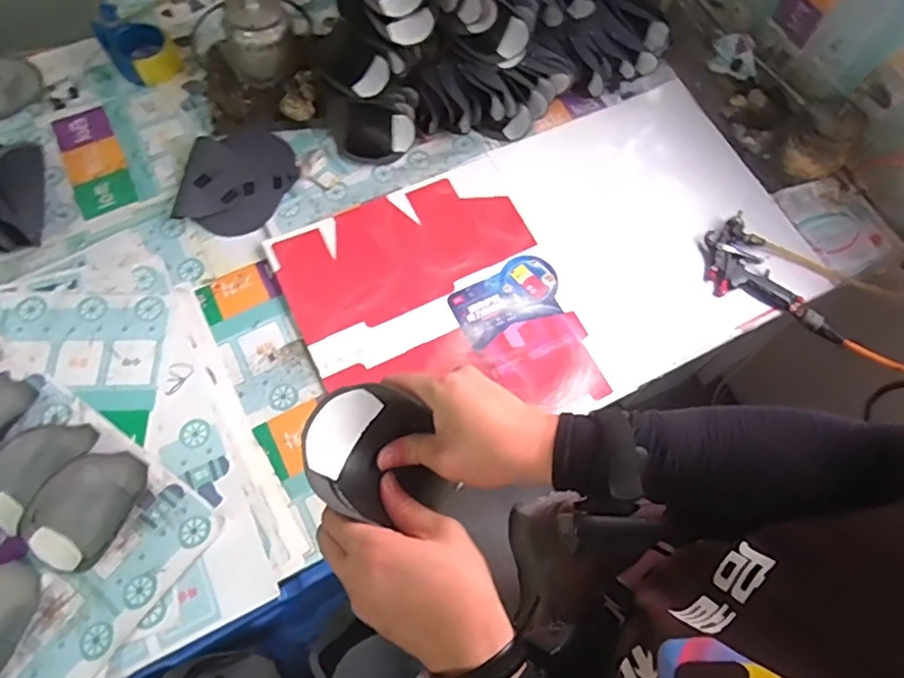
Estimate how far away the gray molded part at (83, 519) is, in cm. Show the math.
Edges: (126, 451), (49, 567)
Real span ≈ 17.3 cm
Apparent span = √((126 − 49)² + (567 − 451)²) = 139 px
Focal length ≈ 590 px
Depth = focal length × real span / apparent span = 590 × 17.3 / 139 = 73.4 cm
